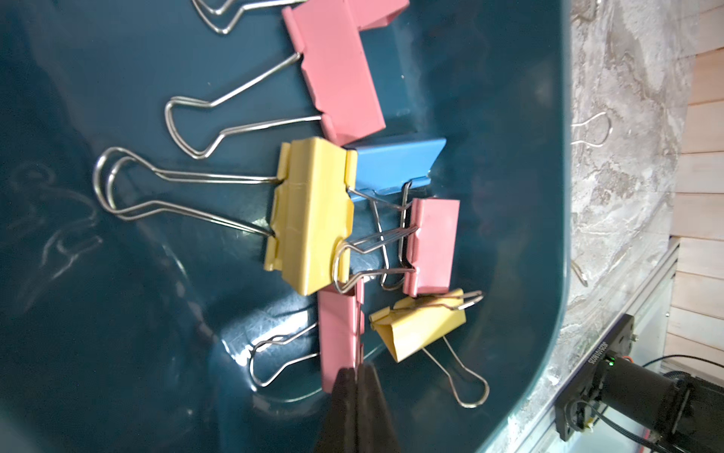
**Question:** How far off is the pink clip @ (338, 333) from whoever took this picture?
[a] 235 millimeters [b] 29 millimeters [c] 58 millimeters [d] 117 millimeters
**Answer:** d

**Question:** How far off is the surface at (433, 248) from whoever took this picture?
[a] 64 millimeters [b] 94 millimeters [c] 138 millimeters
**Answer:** c

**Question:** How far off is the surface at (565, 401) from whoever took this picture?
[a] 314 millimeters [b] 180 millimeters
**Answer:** a

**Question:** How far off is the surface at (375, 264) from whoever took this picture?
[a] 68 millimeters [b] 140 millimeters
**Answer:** b

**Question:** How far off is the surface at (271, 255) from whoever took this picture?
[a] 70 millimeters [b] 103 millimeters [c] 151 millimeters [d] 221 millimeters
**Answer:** b

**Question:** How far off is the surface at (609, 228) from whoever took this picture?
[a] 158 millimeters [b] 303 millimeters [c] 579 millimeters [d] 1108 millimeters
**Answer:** b

